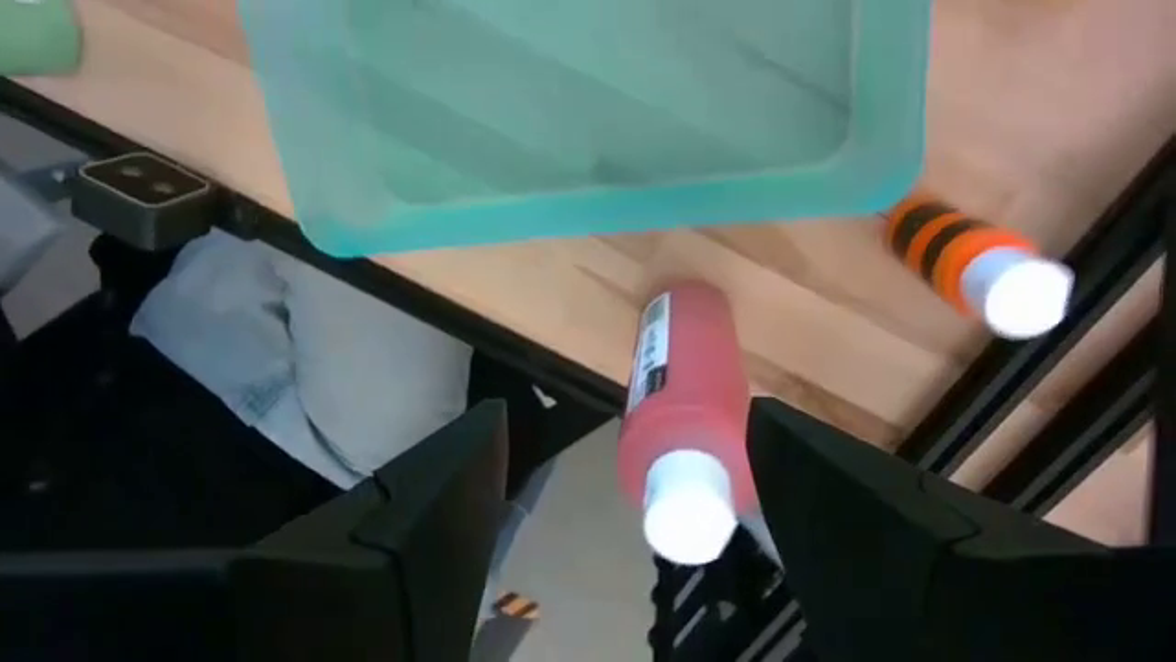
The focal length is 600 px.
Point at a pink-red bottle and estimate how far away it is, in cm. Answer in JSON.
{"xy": [680, 422], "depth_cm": 19.7}
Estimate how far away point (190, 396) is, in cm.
54.1
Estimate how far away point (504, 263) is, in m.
0.326
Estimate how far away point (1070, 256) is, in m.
0.280
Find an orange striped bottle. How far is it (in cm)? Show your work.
Position in the image: (972, 263)
Opposite edges: (950, 305), (996, 228)
Apparent size = sqrt((996 - 950)**2 + (305 - 228)**2) = 90 px
Real size ~ 3.2 cm
Distance = focal length * real size / apparent size = 600 * 3.2 / 90 = 21.3 cm
